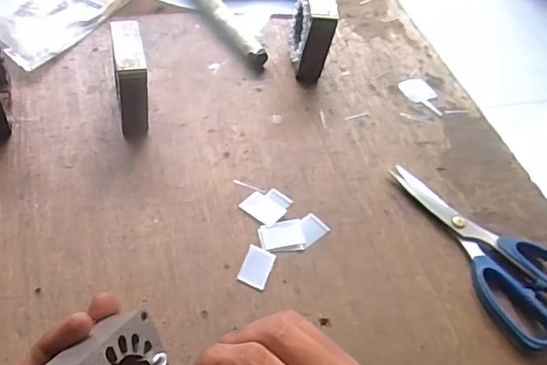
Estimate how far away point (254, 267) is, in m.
0.39
